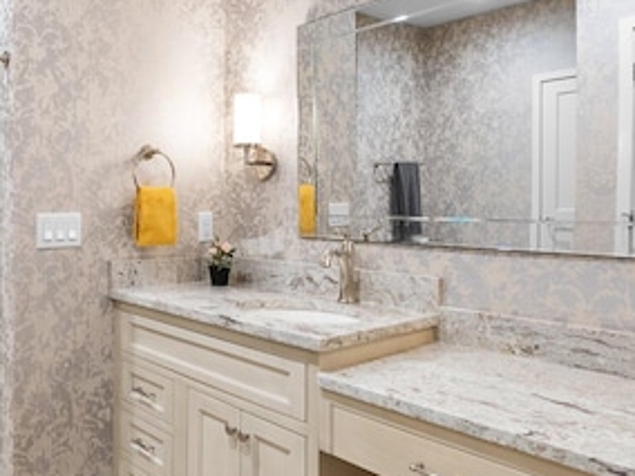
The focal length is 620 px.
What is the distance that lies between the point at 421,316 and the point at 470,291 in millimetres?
154

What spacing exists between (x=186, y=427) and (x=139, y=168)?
967 millimetres

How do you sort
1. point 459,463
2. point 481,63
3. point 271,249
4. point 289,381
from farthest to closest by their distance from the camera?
point 271,249 > point 481,63 > point 289,381 > point 459,463

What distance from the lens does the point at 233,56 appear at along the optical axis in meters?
2.55

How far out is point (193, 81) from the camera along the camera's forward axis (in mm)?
2451

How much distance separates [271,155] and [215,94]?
38 cm

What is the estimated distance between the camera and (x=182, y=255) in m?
2.44

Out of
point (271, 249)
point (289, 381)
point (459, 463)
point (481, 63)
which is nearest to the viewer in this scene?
point (459, 463)

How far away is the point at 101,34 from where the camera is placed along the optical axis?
2.11 metres

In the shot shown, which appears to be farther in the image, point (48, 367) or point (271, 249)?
point (271, 249)

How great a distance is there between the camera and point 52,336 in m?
2.03

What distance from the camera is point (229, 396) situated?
180cm

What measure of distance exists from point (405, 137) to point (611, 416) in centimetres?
100

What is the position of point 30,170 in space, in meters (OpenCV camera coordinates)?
(-0.98, -0.23, 1.93)

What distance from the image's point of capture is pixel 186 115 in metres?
2.43

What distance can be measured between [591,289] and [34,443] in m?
1.74

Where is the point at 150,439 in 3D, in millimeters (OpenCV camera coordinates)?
(-575, 684, 2069)

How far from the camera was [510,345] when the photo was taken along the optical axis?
1.87 metres

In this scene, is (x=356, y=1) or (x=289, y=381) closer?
(x=289, y=381)

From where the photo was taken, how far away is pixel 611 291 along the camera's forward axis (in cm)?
175

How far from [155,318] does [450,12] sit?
133 cm

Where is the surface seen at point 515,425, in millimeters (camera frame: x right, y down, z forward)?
(343, 347, 1316)

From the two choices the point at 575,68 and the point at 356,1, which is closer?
the point at 575,68
